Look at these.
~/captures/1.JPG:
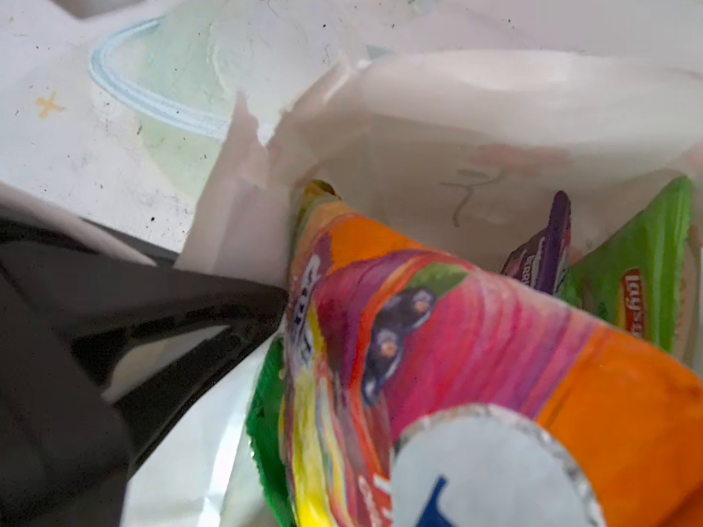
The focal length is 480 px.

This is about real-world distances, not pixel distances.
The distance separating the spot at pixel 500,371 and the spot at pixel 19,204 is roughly 4 inches.
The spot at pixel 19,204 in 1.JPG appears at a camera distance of 4 inches.
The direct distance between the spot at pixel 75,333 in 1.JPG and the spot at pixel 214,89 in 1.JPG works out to 15 inches.
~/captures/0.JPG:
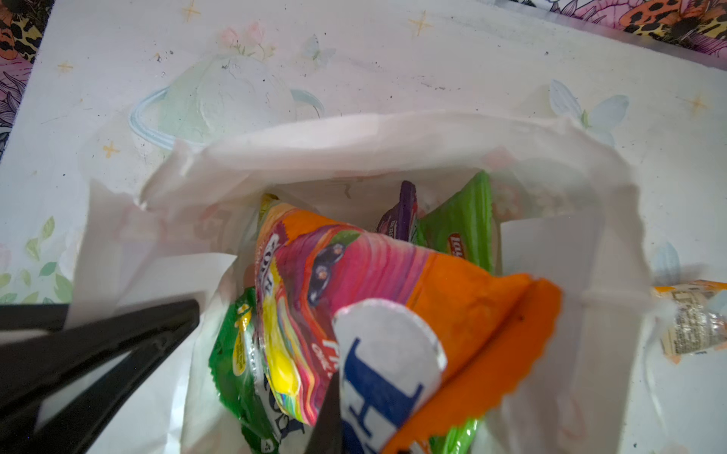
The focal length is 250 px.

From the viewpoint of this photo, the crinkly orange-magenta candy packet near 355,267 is 3 inches away.
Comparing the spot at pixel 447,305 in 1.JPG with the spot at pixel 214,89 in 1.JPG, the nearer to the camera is the spot at pixel 447,305 in 1.JPG.
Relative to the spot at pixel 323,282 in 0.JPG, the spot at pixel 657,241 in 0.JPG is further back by 10 inches.
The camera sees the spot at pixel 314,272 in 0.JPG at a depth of 4 inches.
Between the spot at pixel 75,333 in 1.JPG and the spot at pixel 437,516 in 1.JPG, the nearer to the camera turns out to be the spot at pixel 437,516 in 1.JPG.
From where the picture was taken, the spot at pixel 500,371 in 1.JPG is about 3 inches away.
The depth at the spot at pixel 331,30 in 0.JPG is 14 inches.
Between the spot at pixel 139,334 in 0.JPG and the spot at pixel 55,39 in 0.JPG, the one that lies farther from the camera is the spot at pixel 55,39 in 0.JPG.
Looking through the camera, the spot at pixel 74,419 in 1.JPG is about 3 inches away.
